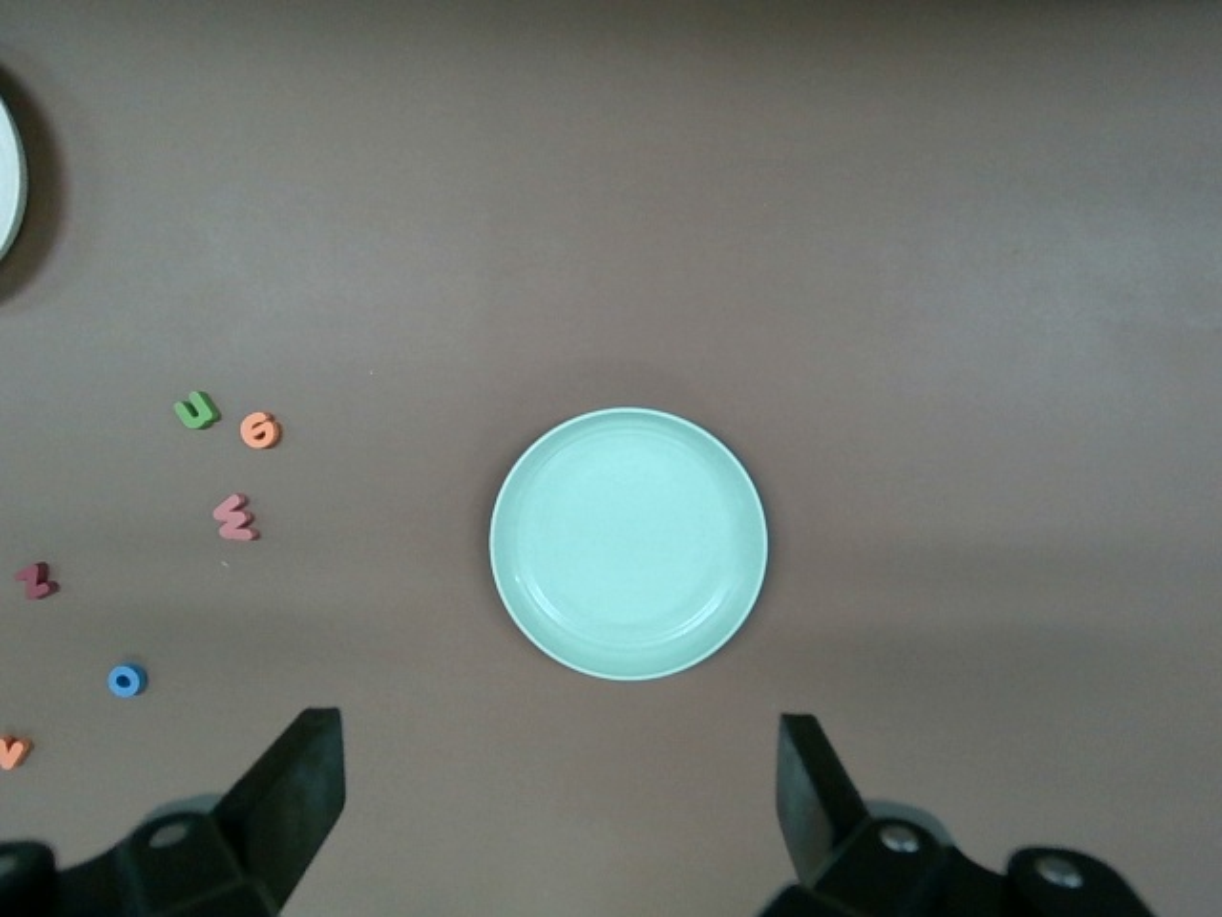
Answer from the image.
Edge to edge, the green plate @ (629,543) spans 20.0 centimetres.
